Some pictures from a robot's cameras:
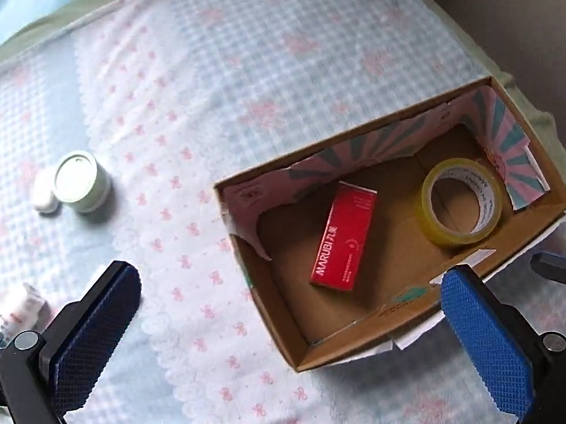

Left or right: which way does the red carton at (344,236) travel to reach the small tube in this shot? left
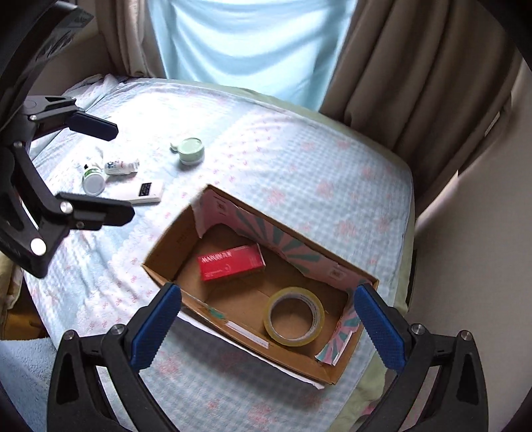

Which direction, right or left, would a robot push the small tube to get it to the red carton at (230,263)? right
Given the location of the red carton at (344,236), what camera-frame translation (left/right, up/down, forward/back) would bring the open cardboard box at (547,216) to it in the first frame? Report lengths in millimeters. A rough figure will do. left by 205 mm, then down by 17 mm, then forward by 48 mm
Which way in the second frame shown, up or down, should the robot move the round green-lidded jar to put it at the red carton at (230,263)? down
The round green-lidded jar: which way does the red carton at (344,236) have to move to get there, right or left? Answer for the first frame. left
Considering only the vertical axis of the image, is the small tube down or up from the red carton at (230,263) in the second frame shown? up
